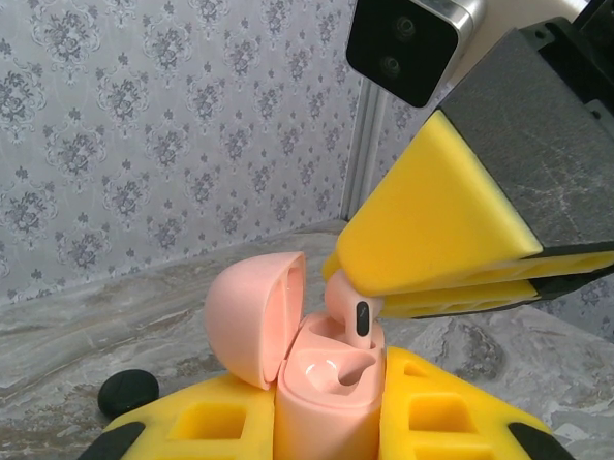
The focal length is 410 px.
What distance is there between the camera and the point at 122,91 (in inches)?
19.14

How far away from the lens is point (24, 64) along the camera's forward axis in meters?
0.408

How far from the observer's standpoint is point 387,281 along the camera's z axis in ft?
0.280

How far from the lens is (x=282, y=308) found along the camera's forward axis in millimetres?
80

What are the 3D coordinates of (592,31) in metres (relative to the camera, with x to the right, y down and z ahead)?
(0.066, -0.046, 0.091)

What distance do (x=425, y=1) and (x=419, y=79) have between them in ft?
0.080

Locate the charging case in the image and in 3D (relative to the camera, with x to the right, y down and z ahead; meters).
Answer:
(324, 393), at (0.003, 0.029, 0.071)

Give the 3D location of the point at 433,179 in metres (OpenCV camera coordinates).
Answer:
(0.025, -0.010, 0.080)

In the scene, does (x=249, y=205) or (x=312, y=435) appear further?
(x=249, y=205)

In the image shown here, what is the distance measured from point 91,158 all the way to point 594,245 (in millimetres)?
527

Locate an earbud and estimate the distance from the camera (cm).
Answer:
(355, 313), 8.9 cm

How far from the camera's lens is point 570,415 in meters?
0.423

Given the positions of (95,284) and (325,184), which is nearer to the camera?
(95,284)

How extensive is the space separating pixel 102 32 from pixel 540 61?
1.614 ft

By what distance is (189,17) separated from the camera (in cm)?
51.1

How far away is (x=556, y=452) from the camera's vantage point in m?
0.057

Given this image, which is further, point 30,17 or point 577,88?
point 30,17

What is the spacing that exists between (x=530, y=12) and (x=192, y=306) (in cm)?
47.3

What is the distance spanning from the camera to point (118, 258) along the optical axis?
0.559m
